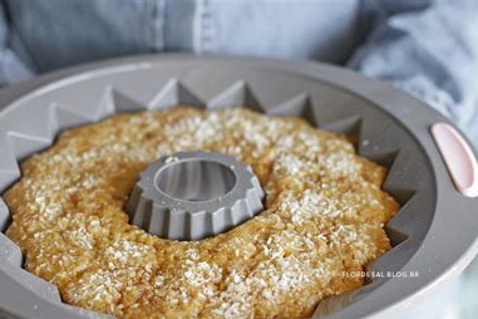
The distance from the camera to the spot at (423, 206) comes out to 55.8 cm.
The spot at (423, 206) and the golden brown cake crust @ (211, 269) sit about 11.2 cm from each other.
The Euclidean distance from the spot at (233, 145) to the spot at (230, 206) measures 7.7 cm.
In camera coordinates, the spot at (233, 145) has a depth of 63.9 cm.
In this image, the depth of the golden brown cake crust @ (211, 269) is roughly 54.9 cm.
